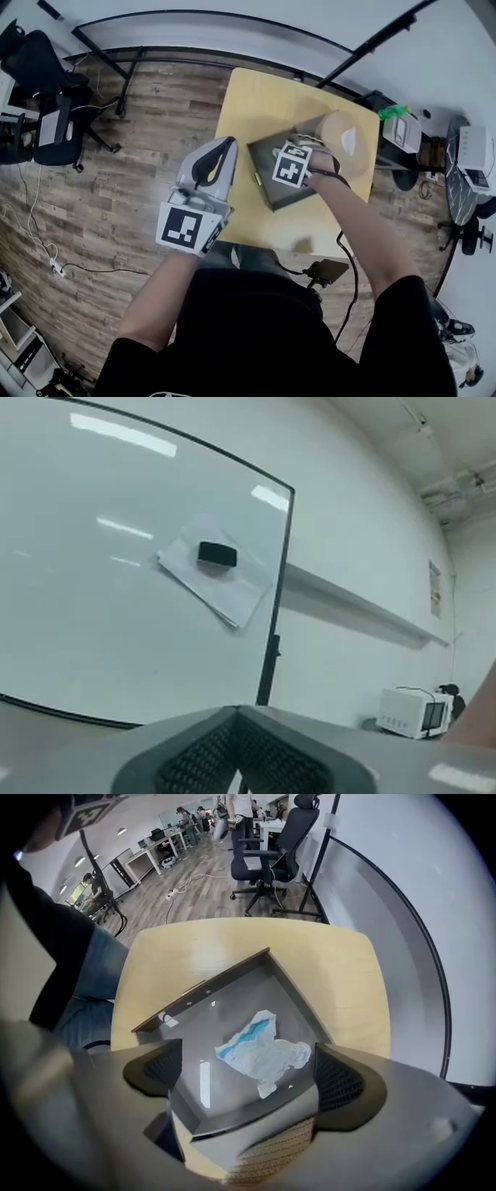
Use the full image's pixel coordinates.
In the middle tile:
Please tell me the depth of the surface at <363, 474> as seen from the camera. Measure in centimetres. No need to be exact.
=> 148 cm.
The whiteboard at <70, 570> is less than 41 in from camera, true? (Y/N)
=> Y.
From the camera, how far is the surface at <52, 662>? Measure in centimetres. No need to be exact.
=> 40 cm.
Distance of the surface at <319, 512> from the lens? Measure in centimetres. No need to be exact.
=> 113 cm.
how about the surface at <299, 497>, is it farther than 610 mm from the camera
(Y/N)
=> Y.
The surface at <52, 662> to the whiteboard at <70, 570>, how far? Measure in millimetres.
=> 233 mm.
